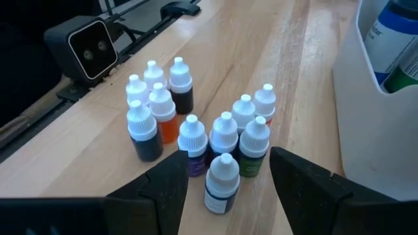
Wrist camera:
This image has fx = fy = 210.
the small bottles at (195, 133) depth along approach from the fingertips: 10 millimetres
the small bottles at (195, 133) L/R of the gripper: left
